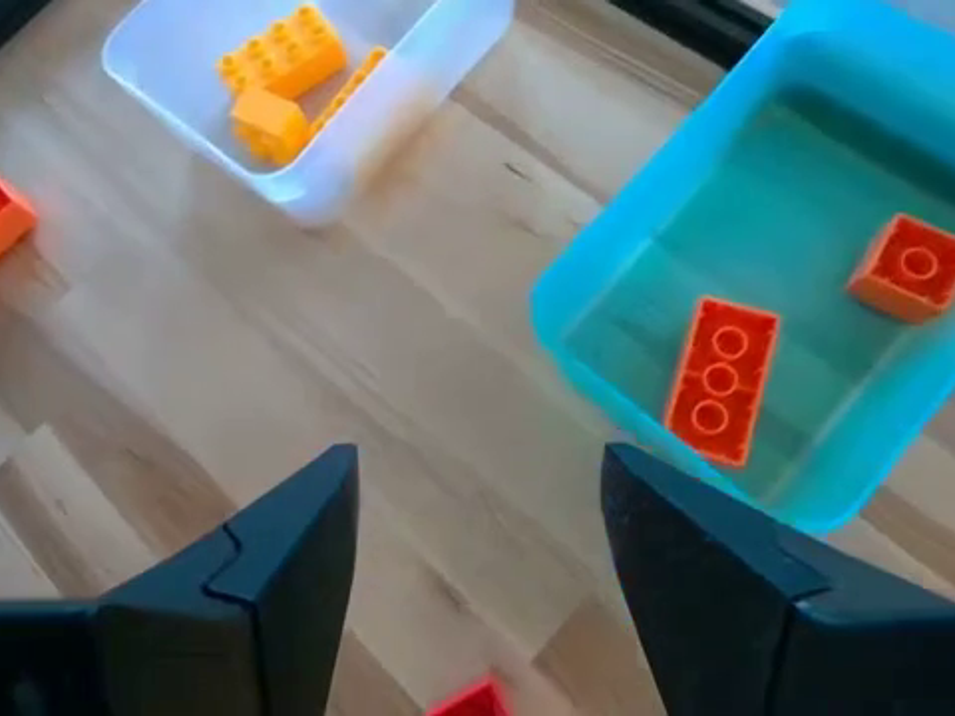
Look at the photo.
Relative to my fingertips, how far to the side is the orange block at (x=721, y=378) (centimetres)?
right: 10.8

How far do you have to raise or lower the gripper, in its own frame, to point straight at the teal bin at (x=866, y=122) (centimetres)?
up: 5.5

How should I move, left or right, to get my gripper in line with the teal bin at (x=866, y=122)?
right

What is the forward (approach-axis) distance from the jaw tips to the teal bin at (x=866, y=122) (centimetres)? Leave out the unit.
21.0

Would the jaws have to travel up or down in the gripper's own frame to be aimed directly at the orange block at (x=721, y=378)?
down

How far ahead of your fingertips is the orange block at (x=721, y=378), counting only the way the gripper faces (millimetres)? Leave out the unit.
146

